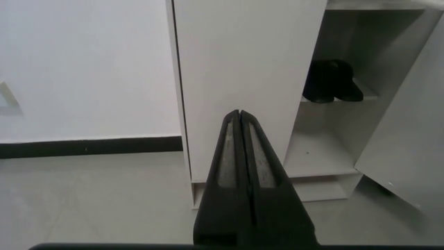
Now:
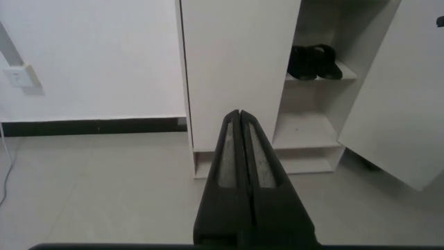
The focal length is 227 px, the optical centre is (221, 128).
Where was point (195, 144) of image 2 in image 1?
[192, 177]
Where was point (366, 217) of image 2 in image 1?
out of view
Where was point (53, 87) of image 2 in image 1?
[32, 106]
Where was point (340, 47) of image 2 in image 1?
[356, 63]
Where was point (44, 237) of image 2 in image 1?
out of view
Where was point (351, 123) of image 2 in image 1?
[372, 150]
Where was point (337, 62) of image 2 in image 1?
[355, 81]
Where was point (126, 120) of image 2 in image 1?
[116, 140]
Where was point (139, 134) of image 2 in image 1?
[131, 155]
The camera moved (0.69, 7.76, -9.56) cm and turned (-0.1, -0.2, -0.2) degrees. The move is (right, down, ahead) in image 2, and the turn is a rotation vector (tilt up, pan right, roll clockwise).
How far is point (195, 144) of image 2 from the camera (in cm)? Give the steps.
Match in image 1: (192, 177)
Lens distortion: small
With the camera's turn undone = (192, 177) rotated by (0.1, 0.2, 0.2) degrees = (193, 176)
Parallax in y = 176 - 144 = 32 px
Pixels from centre = 176 - 128 = 48 px
Depth = (focal length · move down - pixels from centre · move ahead) / parallax = (227 · 7.76 - 48 · (-9.56)) / 32 = (1761.52 - (-458.88)) / 32 = 2220.4 / 32 = 69.4 cm
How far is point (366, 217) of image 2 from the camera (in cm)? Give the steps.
Match in image 1: out of view, so can't triangulate
Depth ≈ 74.0 cm
